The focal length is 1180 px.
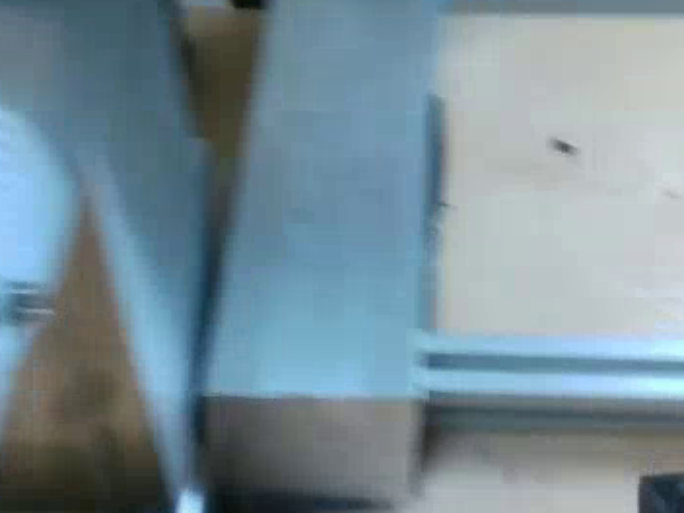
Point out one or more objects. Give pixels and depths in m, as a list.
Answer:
- silver rail [644,376]: 0.482 m

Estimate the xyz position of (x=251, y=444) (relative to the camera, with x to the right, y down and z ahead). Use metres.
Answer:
(-0.034, 0.070, 0.440)

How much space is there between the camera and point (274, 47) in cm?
54.1

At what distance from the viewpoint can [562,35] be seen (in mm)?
657

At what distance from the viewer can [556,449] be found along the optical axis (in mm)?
490

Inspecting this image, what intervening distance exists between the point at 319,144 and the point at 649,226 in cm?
17.1

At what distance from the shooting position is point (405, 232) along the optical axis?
46.9cm

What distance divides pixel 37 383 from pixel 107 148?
0.072 metres

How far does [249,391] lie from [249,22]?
0.303m

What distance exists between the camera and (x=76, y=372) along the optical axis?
0.344 meters

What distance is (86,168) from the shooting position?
30.9 centimetres

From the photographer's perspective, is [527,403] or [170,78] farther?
[527,403]

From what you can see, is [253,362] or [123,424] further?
[253,362]

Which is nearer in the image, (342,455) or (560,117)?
(342,455)

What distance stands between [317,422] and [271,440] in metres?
0.022

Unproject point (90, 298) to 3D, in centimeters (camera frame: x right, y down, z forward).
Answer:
(-7.0, 1.2, 32.8)

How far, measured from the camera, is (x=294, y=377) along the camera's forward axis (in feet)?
1.382

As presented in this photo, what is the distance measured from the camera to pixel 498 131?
612 mm
